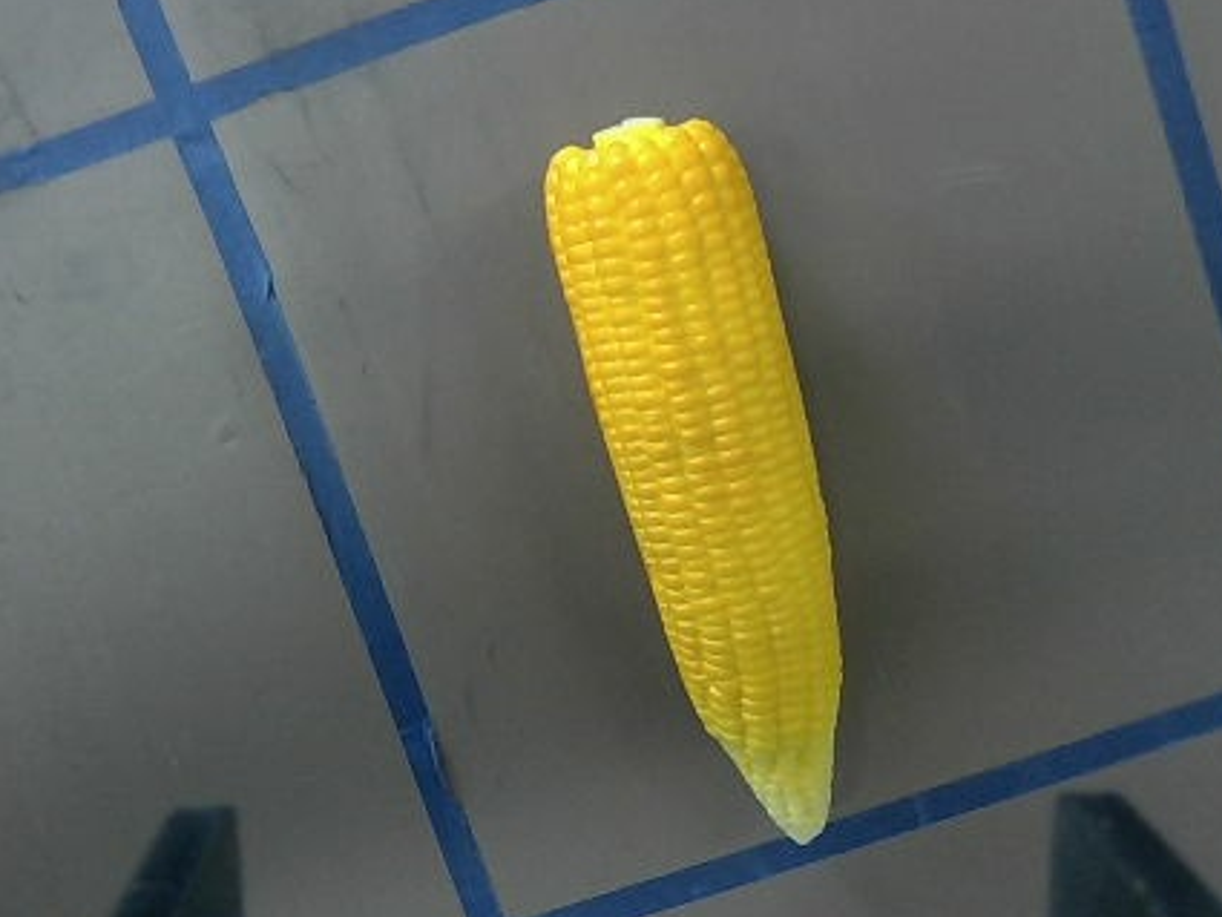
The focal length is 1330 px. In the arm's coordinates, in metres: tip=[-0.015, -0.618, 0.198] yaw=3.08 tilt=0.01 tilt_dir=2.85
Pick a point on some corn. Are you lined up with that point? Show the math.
Corn: pixel (654, 219)
Going straight down, the gripper lands at: (569, 495)
Error right in the image ≈ 0.017 m
Error up in the image ≈ 0.072 m
Image right, in the arm's axes = (cos(yaw), sin(yaw)) = (cos(3.08), sin(3.08)) = (-0.998, 0.062)
Image up, in the arm's axes = (-sin(yaw), cos(yaw)) = (-0.062, -0.998)
Move = error right · image right + error up · image up = 0.017 · (-0.998, 0.062) + 0.072 · (-0.062, -0.998) = (-0.021, -0.071) m
New position = tip + move = (-0.015, -0.618) + (-0.021, -0.071) = (-0.036, -0.689) m
Distance to move = √((-0.021)² + (-0.071)²) = 0.074 m
Lined up (within 0.02 m)? 0.074 ≥ 0.02, so no
